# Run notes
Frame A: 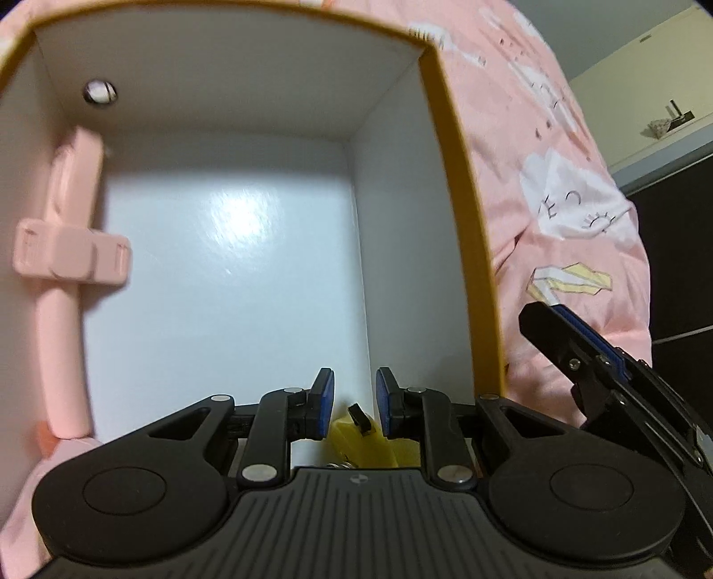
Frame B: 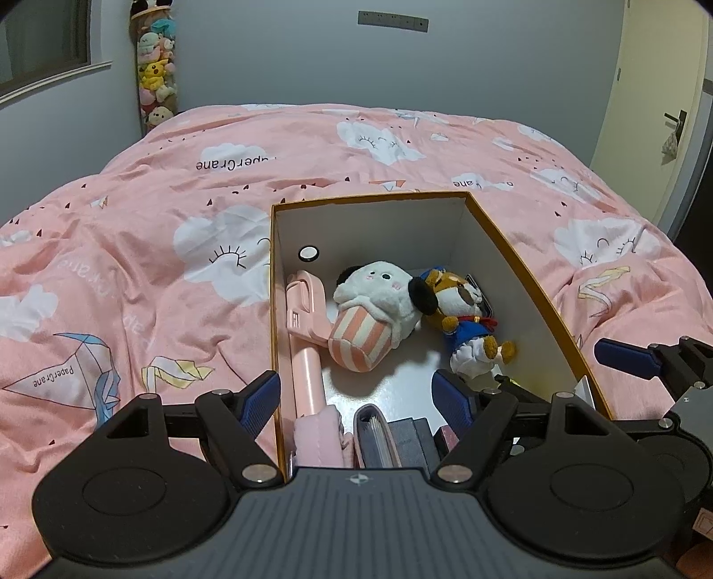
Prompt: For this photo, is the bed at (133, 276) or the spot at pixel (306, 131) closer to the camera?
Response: The bed at (133, 276)

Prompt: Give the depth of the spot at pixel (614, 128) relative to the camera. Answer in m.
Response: 1.727 m

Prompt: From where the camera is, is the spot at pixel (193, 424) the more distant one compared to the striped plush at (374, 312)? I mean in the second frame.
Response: No

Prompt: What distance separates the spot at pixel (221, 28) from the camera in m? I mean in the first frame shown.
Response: 0.115 m

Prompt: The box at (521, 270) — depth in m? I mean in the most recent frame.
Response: 0.278 m

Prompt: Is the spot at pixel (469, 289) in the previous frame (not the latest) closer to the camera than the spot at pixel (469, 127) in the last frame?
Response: Yes

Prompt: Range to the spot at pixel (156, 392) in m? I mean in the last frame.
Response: 0.288 m

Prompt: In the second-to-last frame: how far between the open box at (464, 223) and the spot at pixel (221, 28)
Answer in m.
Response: 0.155 m

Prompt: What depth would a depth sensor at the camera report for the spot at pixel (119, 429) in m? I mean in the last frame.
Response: 0.068 m

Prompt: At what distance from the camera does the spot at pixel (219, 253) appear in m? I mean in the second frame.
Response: 0.440 m

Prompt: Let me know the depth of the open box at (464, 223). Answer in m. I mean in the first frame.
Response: 0.137 m

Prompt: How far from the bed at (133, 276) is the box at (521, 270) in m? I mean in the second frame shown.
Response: 0.438 m

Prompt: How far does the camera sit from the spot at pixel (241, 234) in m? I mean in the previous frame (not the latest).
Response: 0.200 m

